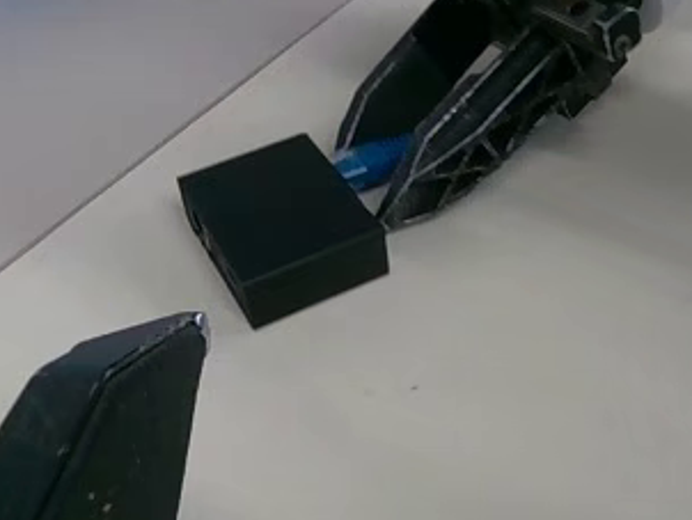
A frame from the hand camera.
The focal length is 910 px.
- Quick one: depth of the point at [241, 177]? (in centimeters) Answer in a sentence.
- It's roughly 27.8 centimetres from the lens.
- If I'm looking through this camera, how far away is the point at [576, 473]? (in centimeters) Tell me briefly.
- About 20.2 centimetres from the camera.
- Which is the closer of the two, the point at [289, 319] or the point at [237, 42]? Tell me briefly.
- The point at [289, 319], it seems.
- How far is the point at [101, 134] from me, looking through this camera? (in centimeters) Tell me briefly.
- Somewhere near 33.7 centimetres.
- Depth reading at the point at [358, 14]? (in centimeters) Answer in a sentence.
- The camera is 38.1 centimetres from the point at [358, 14].
